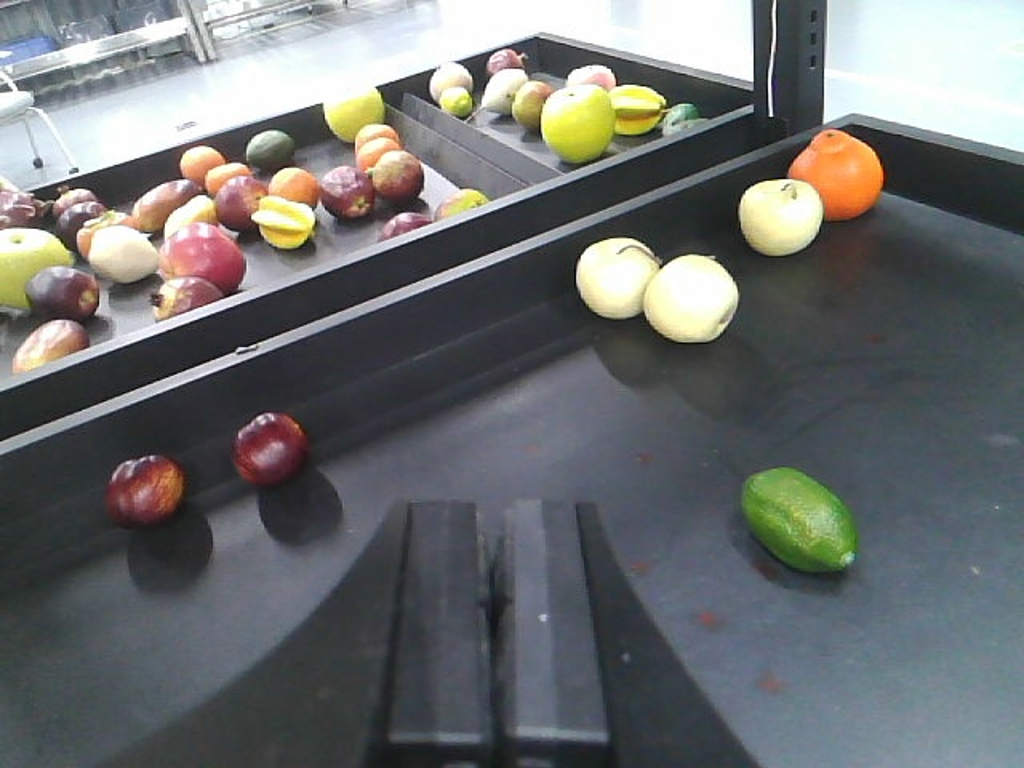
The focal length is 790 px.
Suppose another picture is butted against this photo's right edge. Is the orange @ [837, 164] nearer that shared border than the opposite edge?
Yes
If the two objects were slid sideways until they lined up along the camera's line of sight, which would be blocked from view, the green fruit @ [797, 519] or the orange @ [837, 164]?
The orange
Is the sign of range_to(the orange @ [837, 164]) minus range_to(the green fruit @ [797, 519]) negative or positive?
Positive
